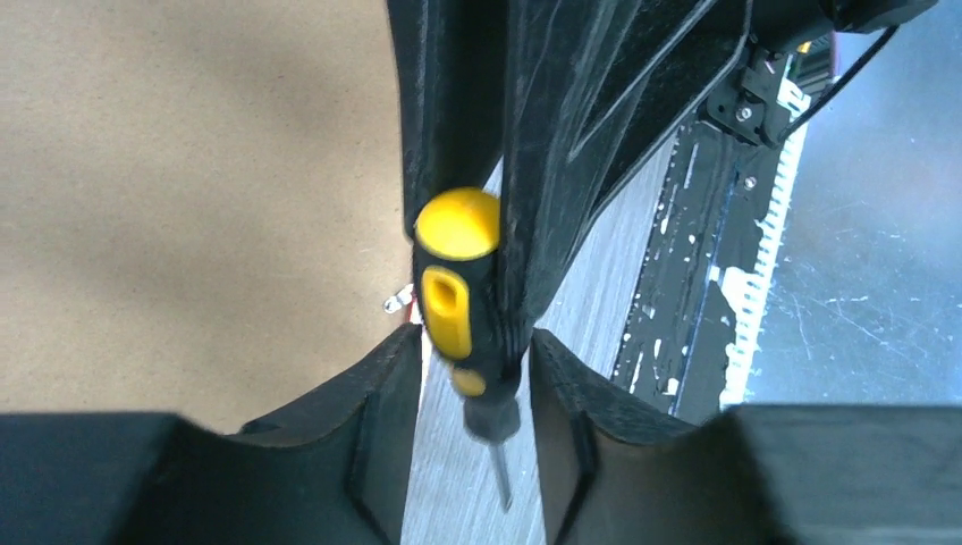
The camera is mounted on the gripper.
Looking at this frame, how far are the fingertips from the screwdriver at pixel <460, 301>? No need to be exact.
About 5 centimeters.
